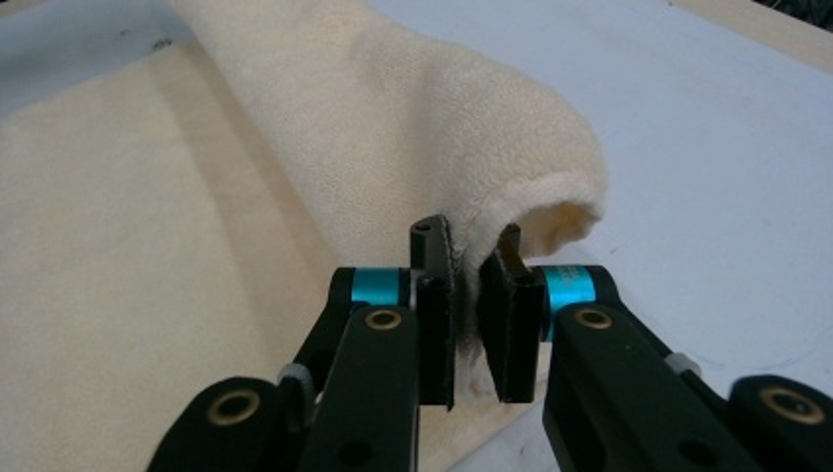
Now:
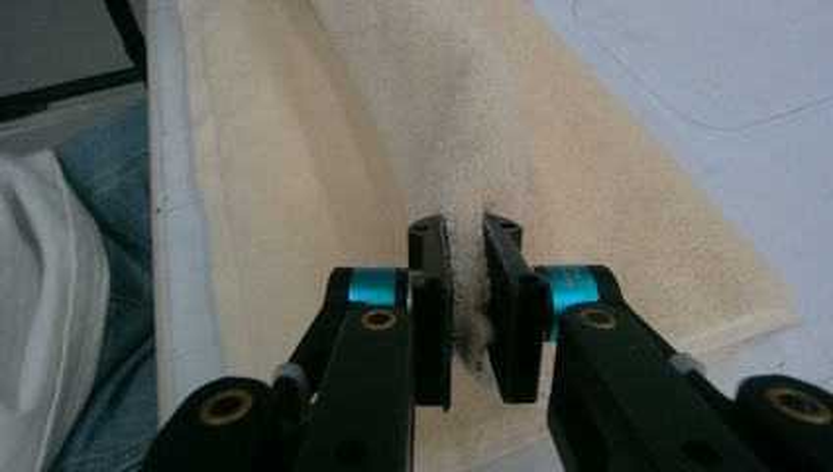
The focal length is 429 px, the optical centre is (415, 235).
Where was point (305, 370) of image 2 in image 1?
on the gripper
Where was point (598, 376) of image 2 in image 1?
on the gripper
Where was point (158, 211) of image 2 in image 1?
out of view
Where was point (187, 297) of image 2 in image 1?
out of view
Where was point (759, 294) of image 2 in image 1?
hidden
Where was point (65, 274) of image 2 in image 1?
out of view
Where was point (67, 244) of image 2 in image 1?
out of view
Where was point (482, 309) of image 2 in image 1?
moved
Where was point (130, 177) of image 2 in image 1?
out of view
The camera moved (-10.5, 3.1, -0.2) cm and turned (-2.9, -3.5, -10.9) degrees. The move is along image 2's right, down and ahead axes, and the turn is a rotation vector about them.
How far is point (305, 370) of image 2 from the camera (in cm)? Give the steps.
Match in image 1: it moves with the camera, so can't triangulate
Depth ~ 7.1 cm
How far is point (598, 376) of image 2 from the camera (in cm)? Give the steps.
Match in image 1: it moves with the camera, so can't triangulate
Depth ~ 5.8 cm
